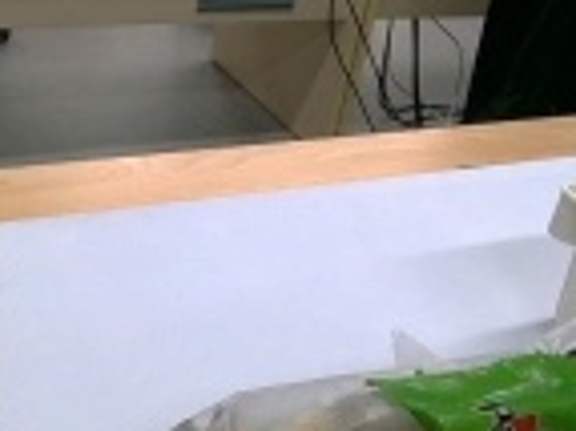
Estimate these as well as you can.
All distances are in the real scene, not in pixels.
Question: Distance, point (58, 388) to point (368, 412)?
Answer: 16.9cm

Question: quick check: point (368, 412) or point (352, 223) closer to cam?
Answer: point (368, 412)

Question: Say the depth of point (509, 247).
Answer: 53.3cm

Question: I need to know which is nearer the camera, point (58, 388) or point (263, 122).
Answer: point (58, 388)

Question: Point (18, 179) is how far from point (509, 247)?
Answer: 29.7cm

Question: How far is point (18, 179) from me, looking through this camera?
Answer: 51.6cm

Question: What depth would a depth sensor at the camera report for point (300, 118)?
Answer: 200.0cm

